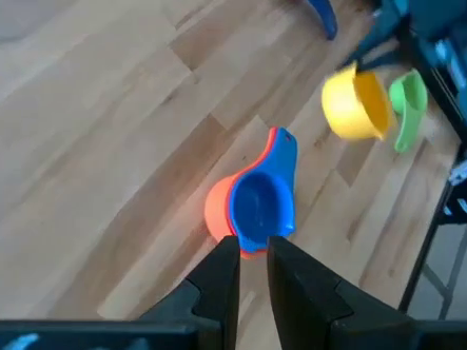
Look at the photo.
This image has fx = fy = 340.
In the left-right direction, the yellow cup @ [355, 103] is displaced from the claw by 10.5 centimeters right.
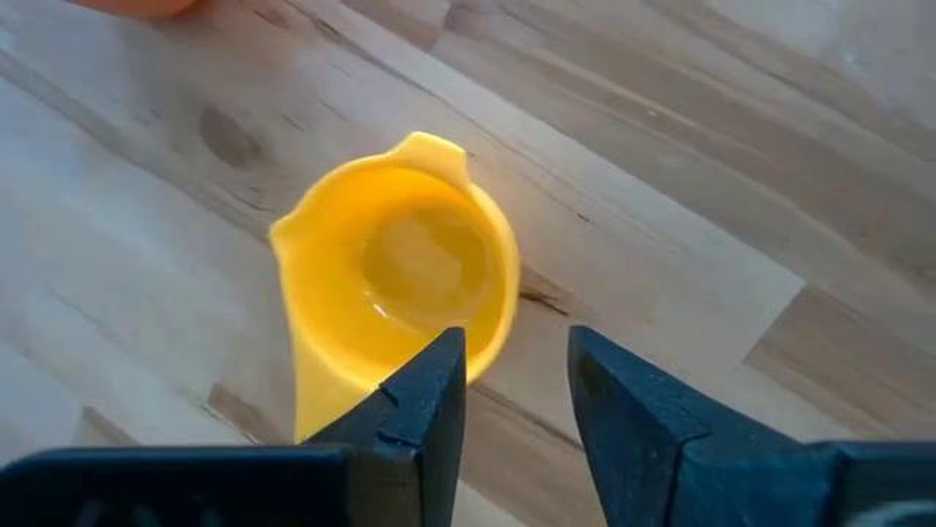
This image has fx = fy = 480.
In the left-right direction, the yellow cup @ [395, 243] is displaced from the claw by 4.0 centimeters left.
